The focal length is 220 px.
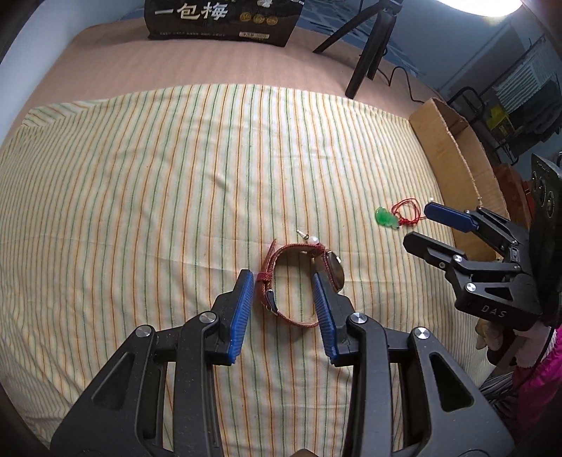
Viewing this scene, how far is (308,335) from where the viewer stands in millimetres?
144

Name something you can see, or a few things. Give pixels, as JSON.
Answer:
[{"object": "pearl stud", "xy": [312, 240]}]

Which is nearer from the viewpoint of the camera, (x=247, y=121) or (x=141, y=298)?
(x=141, y=298)

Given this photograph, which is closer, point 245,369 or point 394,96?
point 245,369

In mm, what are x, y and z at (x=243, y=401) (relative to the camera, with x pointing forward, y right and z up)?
(115, -28, -130)

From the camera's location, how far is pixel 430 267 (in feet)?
0.66

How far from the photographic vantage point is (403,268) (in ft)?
0.62

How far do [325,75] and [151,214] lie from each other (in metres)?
0.30

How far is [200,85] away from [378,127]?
227 millimetres

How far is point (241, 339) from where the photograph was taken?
79mm

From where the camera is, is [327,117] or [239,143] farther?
[327,117]

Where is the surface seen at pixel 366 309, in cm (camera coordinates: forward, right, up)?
(16.3, 7.2, -7.4)

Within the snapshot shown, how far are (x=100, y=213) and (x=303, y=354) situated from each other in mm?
189

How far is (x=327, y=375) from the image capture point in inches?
5.42

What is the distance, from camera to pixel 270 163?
18.2 centimetres

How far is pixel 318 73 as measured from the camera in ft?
0.87

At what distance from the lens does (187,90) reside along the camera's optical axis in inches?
7.08

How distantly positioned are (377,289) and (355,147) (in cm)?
15.0
